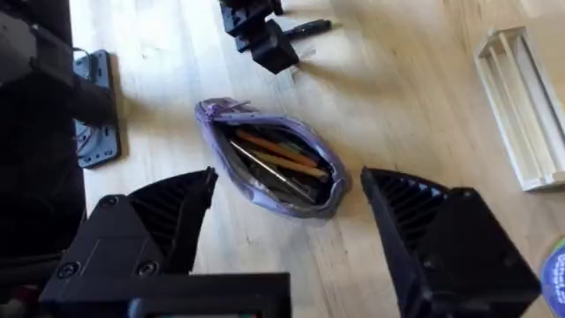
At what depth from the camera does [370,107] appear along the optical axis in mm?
439

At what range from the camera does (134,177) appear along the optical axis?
1.621 ft

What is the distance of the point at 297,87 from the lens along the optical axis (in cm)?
47.1

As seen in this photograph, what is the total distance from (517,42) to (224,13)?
342mm

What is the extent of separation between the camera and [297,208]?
0.35 m

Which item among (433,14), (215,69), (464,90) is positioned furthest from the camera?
(215,69)

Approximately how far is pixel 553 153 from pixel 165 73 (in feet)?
1.75

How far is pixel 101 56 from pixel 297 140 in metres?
0.39

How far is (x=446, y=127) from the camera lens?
41.1cm

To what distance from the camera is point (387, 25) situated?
1.528 ft

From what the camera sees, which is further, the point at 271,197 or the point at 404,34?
the point at 404,34

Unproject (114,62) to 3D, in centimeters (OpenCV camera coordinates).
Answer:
(-30.0, -16.1, 56.3)

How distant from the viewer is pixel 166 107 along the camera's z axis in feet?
1.69

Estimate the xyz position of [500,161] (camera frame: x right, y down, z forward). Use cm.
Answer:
(25.7, 0.8, 38.7)

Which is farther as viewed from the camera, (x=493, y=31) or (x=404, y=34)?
(x=404, y=34)

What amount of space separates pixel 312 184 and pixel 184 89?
26.5 centimetres

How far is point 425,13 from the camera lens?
1.502 feet

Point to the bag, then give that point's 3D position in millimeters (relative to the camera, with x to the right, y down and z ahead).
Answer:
(319, 196), at (40, 52, 396)
